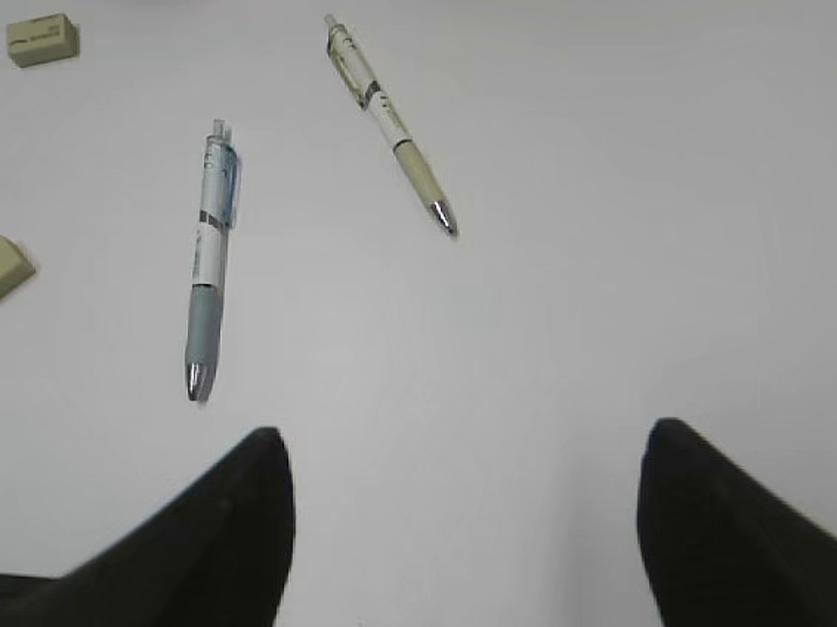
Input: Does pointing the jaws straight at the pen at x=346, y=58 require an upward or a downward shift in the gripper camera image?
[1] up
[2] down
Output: [1] up
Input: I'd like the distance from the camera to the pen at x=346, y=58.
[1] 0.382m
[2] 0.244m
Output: [1] 0.382m
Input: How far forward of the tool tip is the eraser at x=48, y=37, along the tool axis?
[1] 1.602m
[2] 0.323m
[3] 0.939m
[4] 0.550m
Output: [2] 0.323m
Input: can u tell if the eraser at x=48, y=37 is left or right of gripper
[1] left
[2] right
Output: [1] left
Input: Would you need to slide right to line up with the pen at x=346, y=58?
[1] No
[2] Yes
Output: [1] No
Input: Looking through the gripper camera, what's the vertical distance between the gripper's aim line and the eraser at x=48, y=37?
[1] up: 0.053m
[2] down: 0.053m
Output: [1] up: 0.053m
